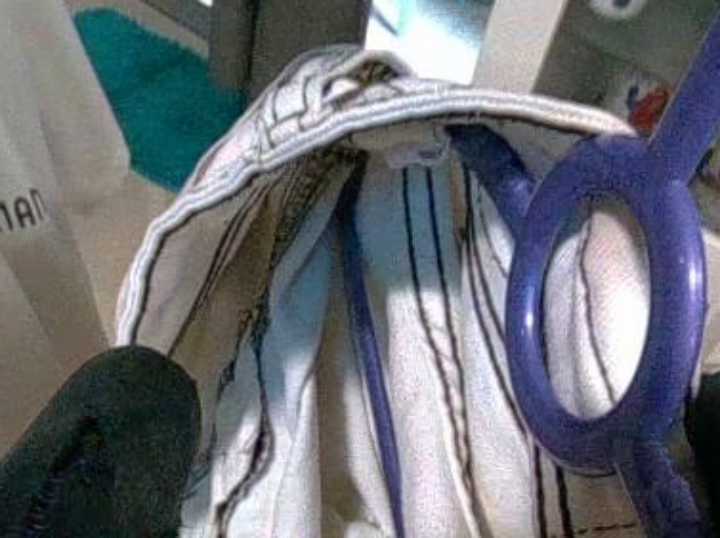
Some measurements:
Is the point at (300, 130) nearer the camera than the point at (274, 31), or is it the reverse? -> point at (300, 130)
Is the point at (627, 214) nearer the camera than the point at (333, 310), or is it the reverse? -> point at (627, 214)
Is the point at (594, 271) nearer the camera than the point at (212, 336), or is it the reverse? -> point at (594, 271)
